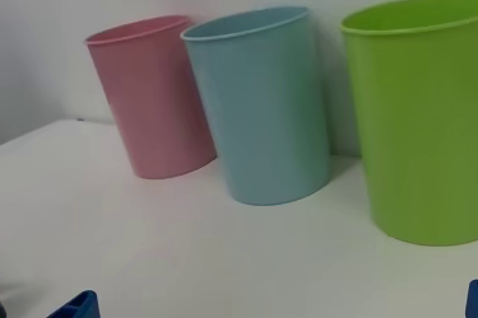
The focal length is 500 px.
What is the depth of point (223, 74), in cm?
54.4
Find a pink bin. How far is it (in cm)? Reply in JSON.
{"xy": [148, 80], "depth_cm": 67.9}
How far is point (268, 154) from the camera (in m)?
0.592
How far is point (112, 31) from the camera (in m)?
0.797
